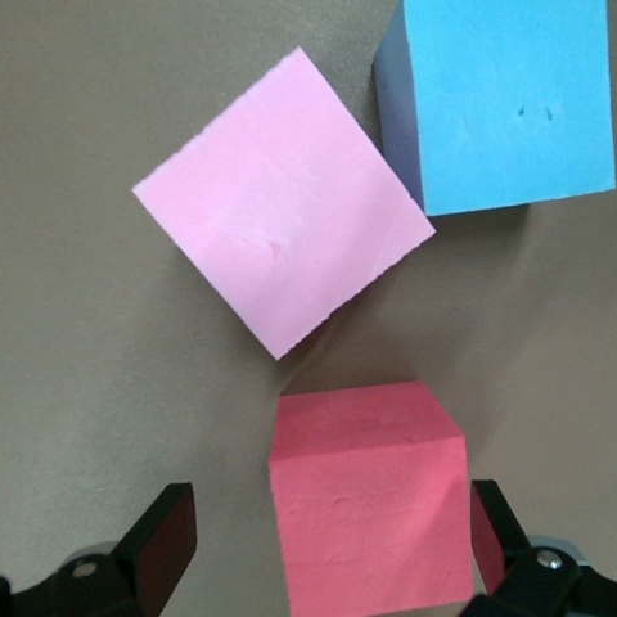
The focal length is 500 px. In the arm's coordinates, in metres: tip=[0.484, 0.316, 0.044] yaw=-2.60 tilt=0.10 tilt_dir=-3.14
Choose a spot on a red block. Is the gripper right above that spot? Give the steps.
Red block: at (369, 496)
Where the gripper would land: (332, 491)
Gap right in the picture ≈ 0.010 m
Gap up in the picture ≈ 0.002 m
Picture right, in the arm's axes = (cos(yaw), sin(yaw)) = (cos(-2.60), sin(-2.60)) = (-0.857, -0.516)
Picture up, in the arm's axes = (-sin(yaw), cos(yaw)) = (0.516, -0.857)
Move = gap right * picture right + gap up * picture up = 0.010 * (-0.857, -0.516) + 0.002 * (0.516, -0.857) = (-0.008, -0.007) m
Goal = tip + move = (0.484, 0.316) + (-0.008, -0.007) = (0.476, 0.309) m
Length of the move = sqrt((-0.008)^2 + (-0.007)^2) = 0.011 m
Lined up (within 0.02 m)? 0.011 < 0.02, so yes
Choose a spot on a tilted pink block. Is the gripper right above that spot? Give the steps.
Tilted pink block: at (283, 216)
Where the gripper would land: (332, 491)
Gap right in the picture ≈ -0.012 m
Gap up in the picture ≈ 0.089 m
Picture right, in the arm's axes = (cos(yaw), sin(yaw)) = (cos(-2.60), sin(-2.60)) = (-0.857, -0.516)
Picture up, in the arm's axes = (-sin(yaw), cos(yaw)) = (0.516, -0.857)
Move = gap right * picture right + gap up * picture up = -0.012 * (-0.857, -0.516) + 0.089 * (0.516, -0.857) = (0.056, -0.070) m
Goal = tip + move = (0.484, 0.316) + (0.056, -0.070) = (0.540, 0.246) m
Length of the move = sqrt(0.056^2 + (-0.070)^2) = 0.090 m
Lined up (within 0.02 m)? 0.090 >= 0.02, so no
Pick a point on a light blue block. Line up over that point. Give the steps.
Light blue block: at (496, 103)
Where the gripper would land: (332, 491)
Gap right in the picture ≈ 0.048 m
Gap up in the picture ≈ 0.119 m
Picture right, in the arm's axes = (cos(yaw), sin(yaw)) = (cos(-2.60), sin(-2.60)) = (-0.857, -0.516)
Picture up, in the arm's axes = (-sin(yaw), cos(yaw)) = (0.516, -0.857)
Move = gap right * picture right + gap up * picture up = 0.048 * (-0.857, -0.516) + 0.119 * (0.516, -0.857) = (0.020, -0.127) m
Goal = tip + move = (0.484, 0.316) + (0.020, -0.127) = (0.504, 0.189) m
Length of the move = sqrt(0.020^2 + (-0.127)^2) = 0.129 m
Lined up before moving (within 0.02 m)? 0.129 >= 0.02, so no
